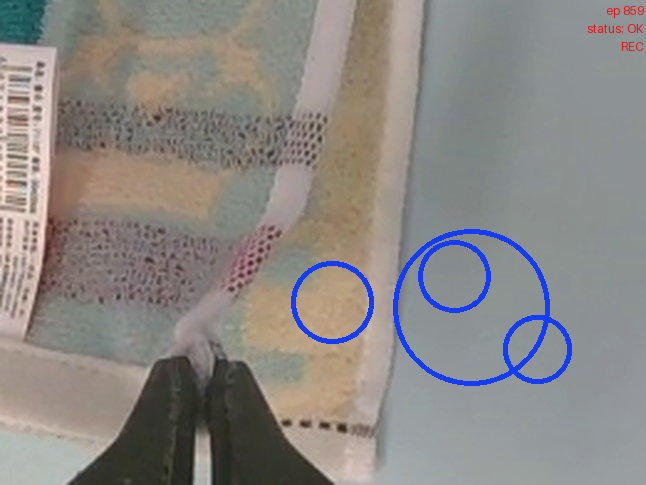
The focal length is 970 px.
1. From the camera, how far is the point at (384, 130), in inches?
about 8.7 inches
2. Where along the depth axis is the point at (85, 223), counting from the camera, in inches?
about 8.8 inches
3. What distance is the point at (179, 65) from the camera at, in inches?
about 9.0 inches
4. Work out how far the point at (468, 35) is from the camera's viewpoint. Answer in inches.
about 8.5 inches
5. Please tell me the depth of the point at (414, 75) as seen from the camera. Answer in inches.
about 8.7 inches
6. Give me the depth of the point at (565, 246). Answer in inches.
about 8.4 inches
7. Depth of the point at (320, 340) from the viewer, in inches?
about 8.8 inches
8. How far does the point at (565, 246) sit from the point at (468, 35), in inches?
about 2.0 inches
